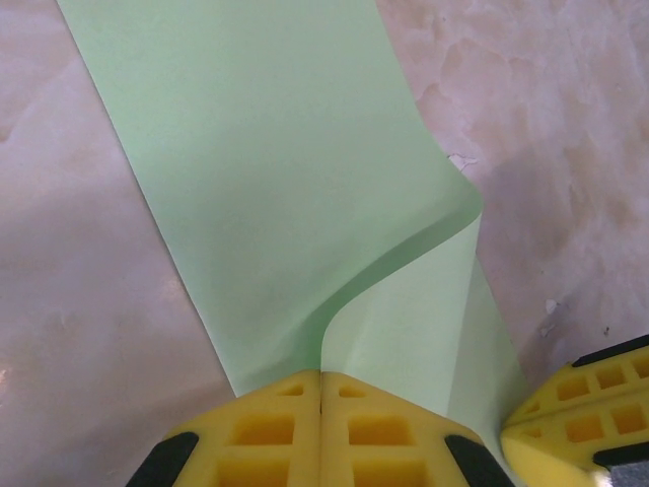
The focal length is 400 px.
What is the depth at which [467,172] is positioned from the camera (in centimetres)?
15.1

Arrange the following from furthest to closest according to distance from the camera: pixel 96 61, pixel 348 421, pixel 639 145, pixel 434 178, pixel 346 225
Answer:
pixel 639 145, pixel 434 178, pixel 346 225, pixel 96 61, pixel 348 421

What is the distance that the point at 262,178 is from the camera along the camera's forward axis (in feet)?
0.357

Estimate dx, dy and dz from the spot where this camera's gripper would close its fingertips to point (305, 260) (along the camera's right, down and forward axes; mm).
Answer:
(-4, -31, 18)

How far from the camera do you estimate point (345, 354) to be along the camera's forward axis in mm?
107

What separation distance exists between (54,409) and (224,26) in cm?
10.2

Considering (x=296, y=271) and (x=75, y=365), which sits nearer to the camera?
(x=75, y=365)

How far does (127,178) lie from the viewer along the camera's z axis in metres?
0.092

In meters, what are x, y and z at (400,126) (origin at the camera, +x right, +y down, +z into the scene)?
(0.028, -0.042, 0.137)

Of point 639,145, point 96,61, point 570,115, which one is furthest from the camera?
point 639,145

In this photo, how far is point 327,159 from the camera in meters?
0.121

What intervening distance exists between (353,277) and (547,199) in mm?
110

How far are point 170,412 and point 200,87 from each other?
0.081 meters

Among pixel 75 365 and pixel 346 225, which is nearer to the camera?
pixel 75 365

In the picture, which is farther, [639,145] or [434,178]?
[639,145]

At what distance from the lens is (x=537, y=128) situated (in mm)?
179

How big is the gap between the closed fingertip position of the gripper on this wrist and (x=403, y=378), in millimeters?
34

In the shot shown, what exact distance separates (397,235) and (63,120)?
95mm

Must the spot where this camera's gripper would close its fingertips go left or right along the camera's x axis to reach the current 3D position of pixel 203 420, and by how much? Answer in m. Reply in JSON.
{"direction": "left", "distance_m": 0.021}

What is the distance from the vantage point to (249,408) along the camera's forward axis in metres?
0.073

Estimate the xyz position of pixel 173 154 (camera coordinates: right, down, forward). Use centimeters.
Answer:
(-3.6, -2.3, 9.8)

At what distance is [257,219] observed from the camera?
0.106m

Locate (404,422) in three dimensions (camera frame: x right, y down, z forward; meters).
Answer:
(0.015, 0.031, 0.070)

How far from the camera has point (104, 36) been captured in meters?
0.094

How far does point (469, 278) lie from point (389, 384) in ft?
0.170

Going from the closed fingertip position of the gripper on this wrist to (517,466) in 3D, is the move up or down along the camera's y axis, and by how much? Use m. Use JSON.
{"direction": "down", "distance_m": 0.038}
